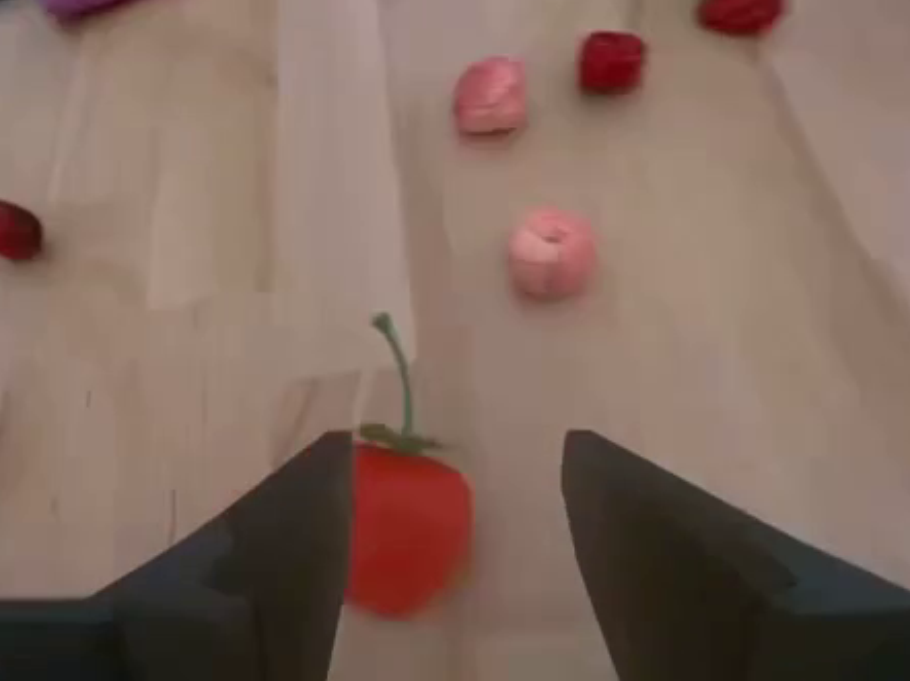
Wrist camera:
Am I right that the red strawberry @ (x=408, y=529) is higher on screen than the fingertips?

No.

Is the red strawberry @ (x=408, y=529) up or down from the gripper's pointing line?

You'd move down.

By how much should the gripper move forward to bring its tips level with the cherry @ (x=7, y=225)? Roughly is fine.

0.14 metres forward.

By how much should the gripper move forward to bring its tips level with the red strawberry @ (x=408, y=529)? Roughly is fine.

0.03 metres forward.

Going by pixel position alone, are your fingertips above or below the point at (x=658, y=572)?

In the photo, the fingertips are above the point at (x=658, y=572).

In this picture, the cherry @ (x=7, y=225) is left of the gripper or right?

The cherry @ (x=7, y=225)? left.

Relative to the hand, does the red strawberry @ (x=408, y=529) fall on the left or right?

The red strawberry @ (x=408, y=529)? left.

